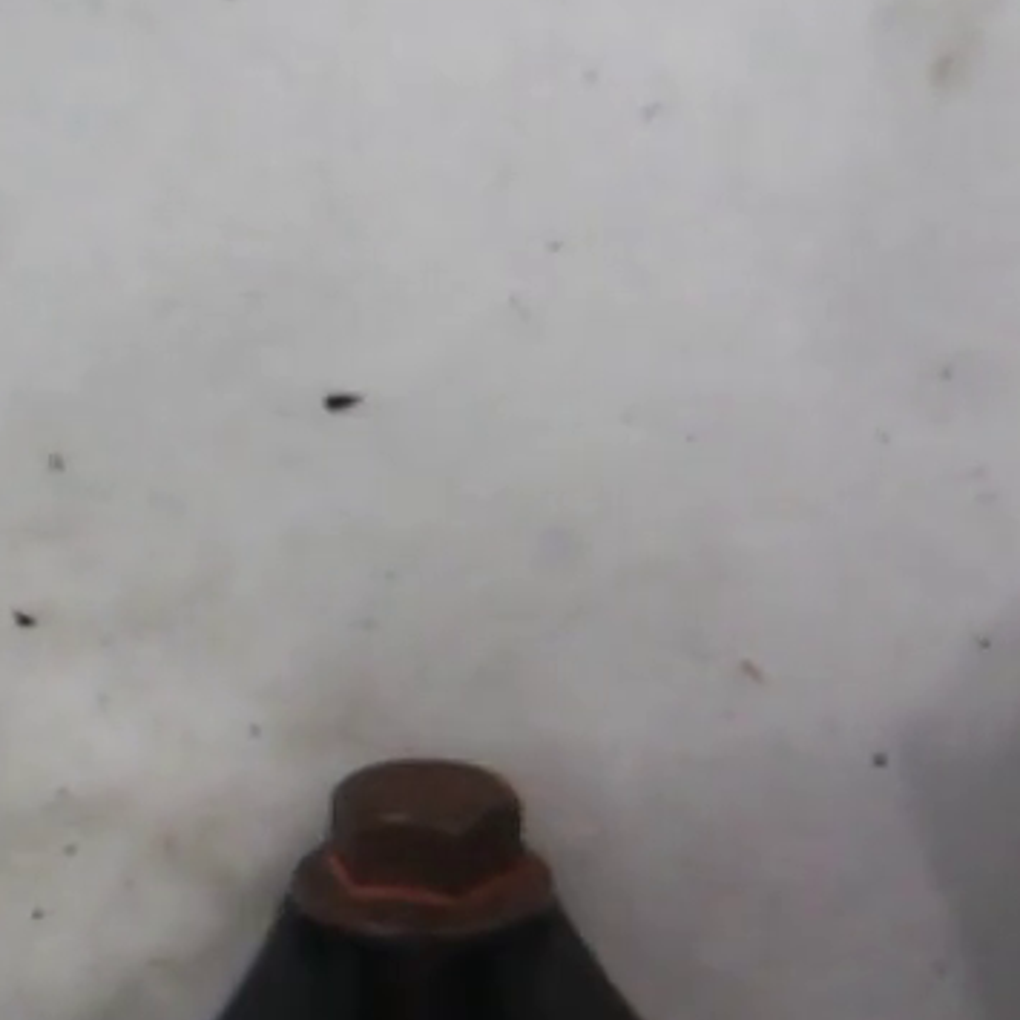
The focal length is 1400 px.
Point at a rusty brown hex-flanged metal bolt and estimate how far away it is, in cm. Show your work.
Position in the image: (420, 843)
Edges: (311, 851), (535, 851)
Span in pixels = 535 − 311 = 224 px
Physical span ≈ 1.8 cm
Distance = focal length × physical span ÷ span in pixels = 1400 × 1.8 ÷ 224 = 11.2 cm
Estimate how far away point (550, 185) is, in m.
0.108
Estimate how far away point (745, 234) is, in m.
0.110
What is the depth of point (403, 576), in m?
0.113
